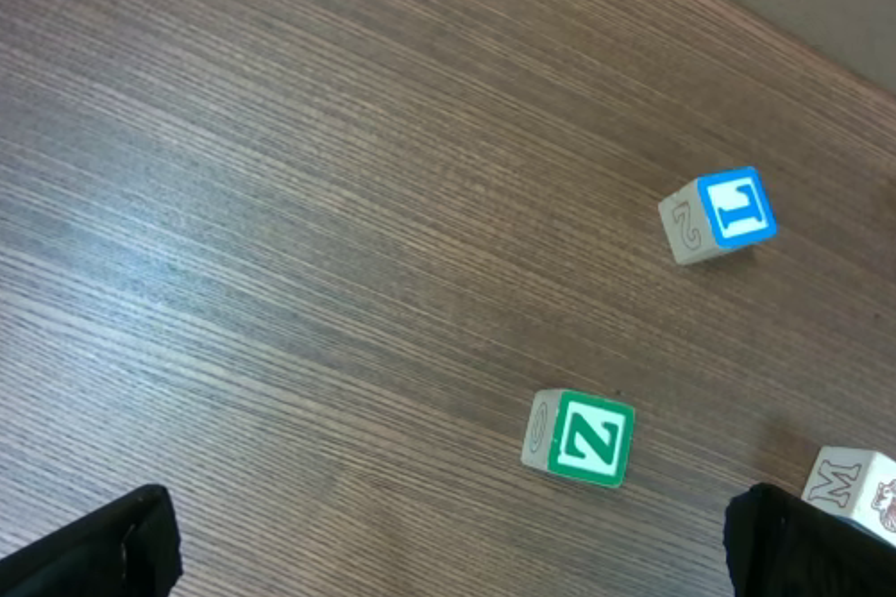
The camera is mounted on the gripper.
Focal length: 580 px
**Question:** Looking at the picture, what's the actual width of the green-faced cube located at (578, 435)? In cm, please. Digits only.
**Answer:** 3.9

